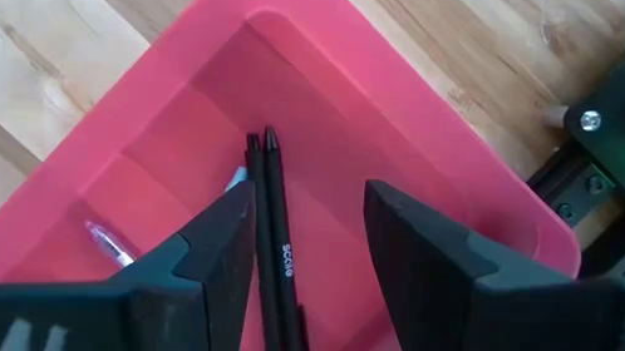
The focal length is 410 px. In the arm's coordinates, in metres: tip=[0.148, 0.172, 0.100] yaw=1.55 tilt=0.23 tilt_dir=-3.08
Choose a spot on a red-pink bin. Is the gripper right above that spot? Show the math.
Red-pink bin: pixel (281, 114)
Going straight down, the gripper lands at: (300, 135)
Error right in the picture ≈ -0.010 m
Error up in the picture ≈ 0.011 m
Picture right, in the arm's axes = (cos(yaw), sin(yaw)) = (cos(1.55), sin(1.55)) = (0.021, 1.000)
Picture up, in the arm's axes = (-sin(yaw), cos(yaw)) = (-1.000, 0.021)
Move = error right * picture right + error up * picture up = -0.010 * (0.021, 1.000) + 0.011 * (-1.000, 0.021) = (-0.011, -0.010) m
New position = tip + move = (0.148, 0.172) + (-0.011, -0.010) = (0.137, 0.162) m
Distance to move = sqrt((-0.011)^2 + (-0.010)^2) = 0.015 m
Lined up (within 0.02 m)? 0.015 < 0.02, so yes
